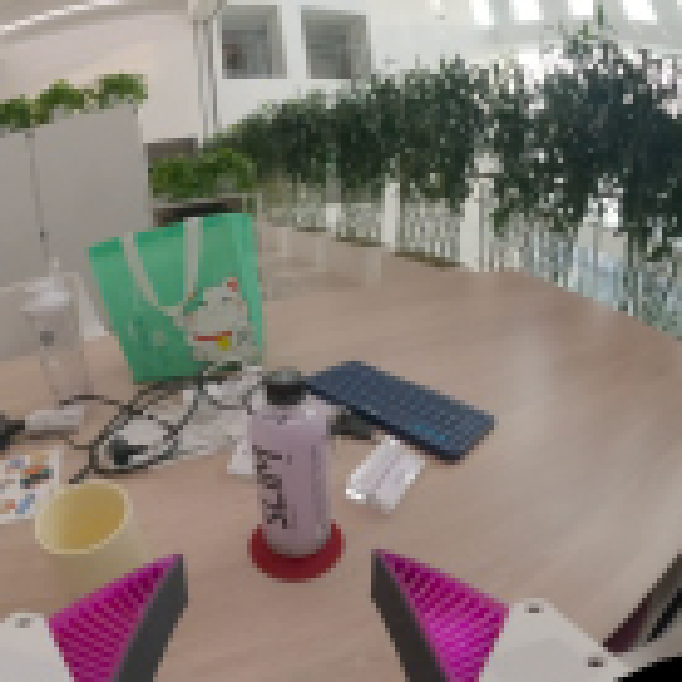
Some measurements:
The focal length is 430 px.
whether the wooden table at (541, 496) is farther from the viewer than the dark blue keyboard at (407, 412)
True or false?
False.
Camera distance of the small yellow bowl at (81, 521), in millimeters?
323 mm.
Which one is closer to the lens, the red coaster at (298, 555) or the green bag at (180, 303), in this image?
The red coaster.
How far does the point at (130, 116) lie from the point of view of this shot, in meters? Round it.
2.40 m.
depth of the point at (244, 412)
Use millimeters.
590 mm.
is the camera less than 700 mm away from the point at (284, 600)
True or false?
True.
